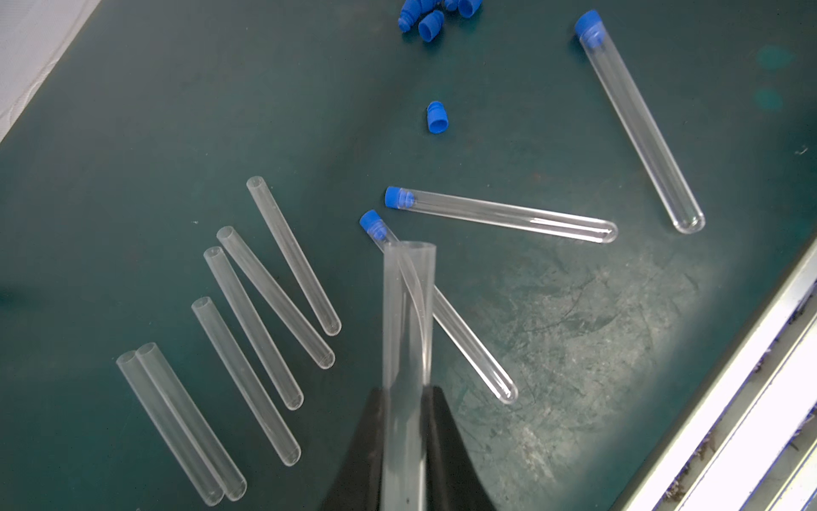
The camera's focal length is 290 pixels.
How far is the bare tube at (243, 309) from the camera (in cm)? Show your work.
Real size ≈ 15.5 cm
Endpoints: (210, 248), (298, 407)
Apparent size = sqrt((298 - 210)^2 + (407 - 248)^2) = 182 px
Depth = focal length * real size / apparent size = 290 * 15.5 / 182 = 24.7 cm
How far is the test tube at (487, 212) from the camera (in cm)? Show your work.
Real size ≈ 16.4 cm
Endpoints: (385, 195), (617, 234)
Apparent size = sqrt((617 - 385)^2 + (234 - 195)^2) = 235 px
Depth = focal length * real size / apparent size = 290 * 16.4 / 235 = 20.2 cm
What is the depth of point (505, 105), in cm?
22.1
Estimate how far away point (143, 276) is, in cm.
27.6
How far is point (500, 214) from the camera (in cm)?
20.9
